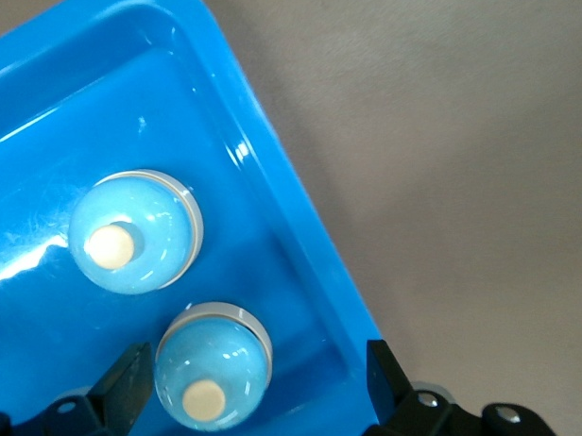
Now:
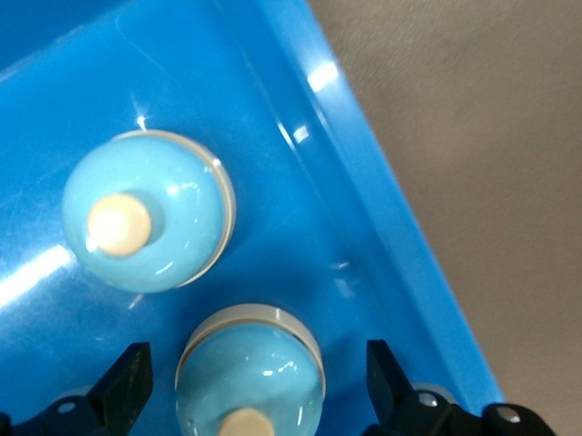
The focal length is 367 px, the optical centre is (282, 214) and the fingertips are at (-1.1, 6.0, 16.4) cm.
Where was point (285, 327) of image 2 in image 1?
[241, 322]
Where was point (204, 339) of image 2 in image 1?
[179, 328]
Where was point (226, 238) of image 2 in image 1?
[194, 250]
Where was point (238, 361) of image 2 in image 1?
[202, 345]
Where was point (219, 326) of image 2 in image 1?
[191, 318]
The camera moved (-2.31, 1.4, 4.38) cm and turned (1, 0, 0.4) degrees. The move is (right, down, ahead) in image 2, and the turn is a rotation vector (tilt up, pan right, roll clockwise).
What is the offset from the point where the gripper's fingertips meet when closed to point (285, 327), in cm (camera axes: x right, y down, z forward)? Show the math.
In image 1: (241, 322)
Lens distortion: small
Corrected for the turn = (241, 322) rotated by (-1, 0, -0.4) degrees = (242, 329)
Disparity in x = 242 - 285 = -43 px
Pixels from centre = 242 - 282 = -40 px
Depth = (focal length * move right - pixels from centre * move ahead) / disparity = (367 * (-2.31) - (-40) * 4.38) / (-43) = (-847.77 - (-175.2)) / (-43) = -672.57 / (-43) = 15.6 cm
Right of the camera = (x - centre x) * depth / focal length = (285 - 282) * 15.6 / 367 = 0.1 cm
Down from the camera = (y - centre y) * depth / focal length = (327 - 214) * 15.6 / 367 = 4.8 cm
Offset = (right, down, depth) - fingertips = (0.1, 4.8, 15.6) - (-1.1, 6.0, 16.4) = (1.2, -1.2, -0.8) cm
Between the fingers? maybe
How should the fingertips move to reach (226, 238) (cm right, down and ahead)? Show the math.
In image 1: (194, 250)
Lens distortion: small
Corrected for the turn = (194, 250) rotated by (-1, 0, -0.4) degrees = (194, 257)
Disparity in x = 194 - 226 = -32 px
Pixels from centre = 194 - 282 = -88 px
Depth = (focal length * move right - pixels from centre * move ahead) / disparity = (367 * (-2.31) - (-88) * 4.38) / (-32) = (-847.77 - (-385.44)) / (-32) = -462.33 / (-32) = 14.4 cm
Right of the camera = (x - centre x) * depth / focal length = (226 - 282) * 14.4 / 367 = -2.2 cm
Down from the camera = (y - centre y) * depth / focal length = (238 - 214) * 14.4 / 367 = 0.9 cm
Offset = (right, down, depth) - fingertips = (-2.2, 0.9, 14.4) - (-1.1, 6.0, 16.4) = (-1.1, -5.1, -2.0) cm
Between the fingers? no
